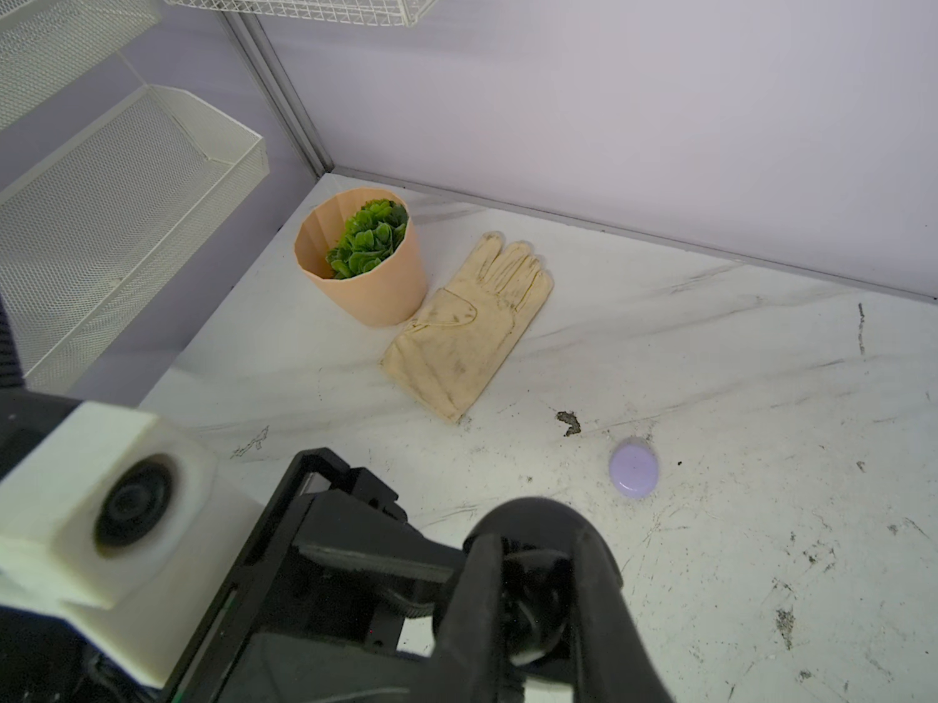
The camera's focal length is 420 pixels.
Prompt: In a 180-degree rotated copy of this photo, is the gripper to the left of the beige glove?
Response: yes

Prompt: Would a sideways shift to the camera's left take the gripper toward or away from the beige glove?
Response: toward

